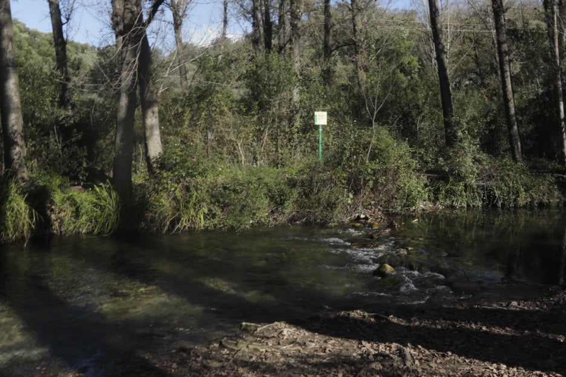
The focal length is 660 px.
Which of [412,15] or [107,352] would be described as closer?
[107,352]

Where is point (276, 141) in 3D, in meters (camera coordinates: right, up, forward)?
(-0.16, 1.32, 18.09)

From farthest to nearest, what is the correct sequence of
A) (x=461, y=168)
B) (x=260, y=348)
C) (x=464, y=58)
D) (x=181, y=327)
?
1. (x=464, y=58)
2. (x=461, y=168)
3. (x=181, y=327)
4. (x=260, y=348)

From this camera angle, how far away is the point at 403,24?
36.1 metres

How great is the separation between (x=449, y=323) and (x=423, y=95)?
16049 mm

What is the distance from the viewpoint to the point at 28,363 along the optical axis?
22.3 feet

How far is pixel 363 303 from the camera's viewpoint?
346 inches

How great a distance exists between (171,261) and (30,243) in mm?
3454

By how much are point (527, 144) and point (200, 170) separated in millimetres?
13256

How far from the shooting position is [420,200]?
1702cm

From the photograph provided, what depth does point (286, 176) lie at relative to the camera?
1577 centimetres

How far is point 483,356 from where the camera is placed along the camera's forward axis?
5898 mm

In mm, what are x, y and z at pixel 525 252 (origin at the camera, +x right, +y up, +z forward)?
(4503, -1172, 12096)

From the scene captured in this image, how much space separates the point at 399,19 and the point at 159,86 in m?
24.9

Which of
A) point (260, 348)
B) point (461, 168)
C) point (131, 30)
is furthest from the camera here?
point (461, 168)

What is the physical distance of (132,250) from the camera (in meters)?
12.6

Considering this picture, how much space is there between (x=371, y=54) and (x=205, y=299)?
18.1 meters

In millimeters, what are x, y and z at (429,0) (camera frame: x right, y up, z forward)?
(4261, 5439, 18413)

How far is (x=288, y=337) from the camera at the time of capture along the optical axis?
687 cm

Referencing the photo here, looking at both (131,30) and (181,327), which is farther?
(131,30)

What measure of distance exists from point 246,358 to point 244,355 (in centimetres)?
10

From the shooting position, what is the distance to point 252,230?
14676 millimetres

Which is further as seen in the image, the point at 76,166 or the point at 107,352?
the point at 76,166
